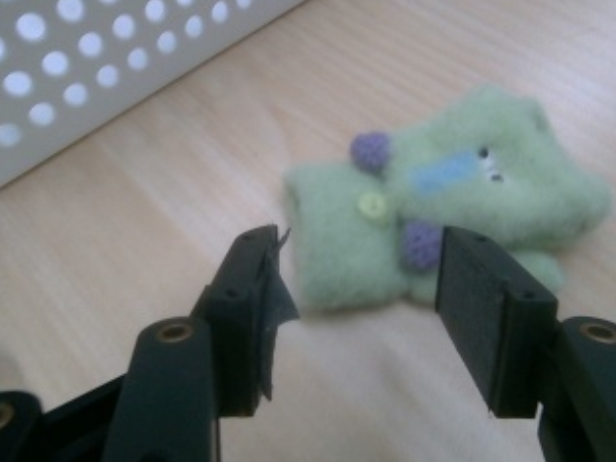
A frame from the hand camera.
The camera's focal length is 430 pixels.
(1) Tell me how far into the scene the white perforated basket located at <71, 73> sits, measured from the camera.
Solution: About 16.8 cm
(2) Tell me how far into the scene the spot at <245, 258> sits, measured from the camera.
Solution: About 8.7 cm
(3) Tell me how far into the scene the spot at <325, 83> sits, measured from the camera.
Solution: About 20.7 cm
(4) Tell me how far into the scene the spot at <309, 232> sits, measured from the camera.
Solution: About 14.8 cm
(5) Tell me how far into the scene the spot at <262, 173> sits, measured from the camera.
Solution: About 18.2 cm
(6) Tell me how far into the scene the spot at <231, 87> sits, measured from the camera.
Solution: About 20.8 cm
